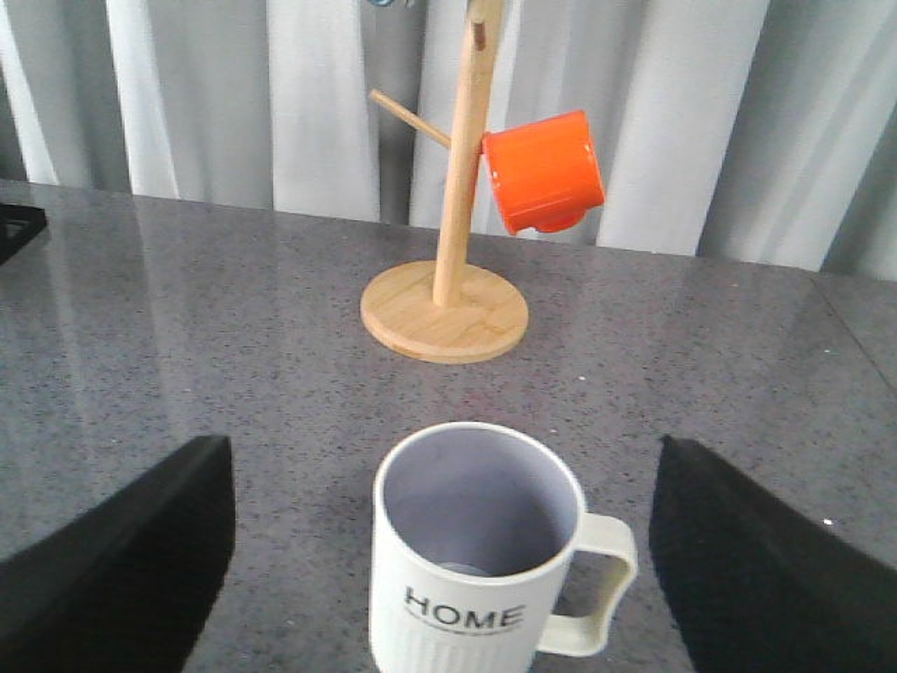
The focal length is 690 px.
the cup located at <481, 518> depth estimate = 0.329 m
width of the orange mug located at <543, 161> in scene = 0.068 m
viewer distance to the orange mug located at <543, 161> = 0.445 m
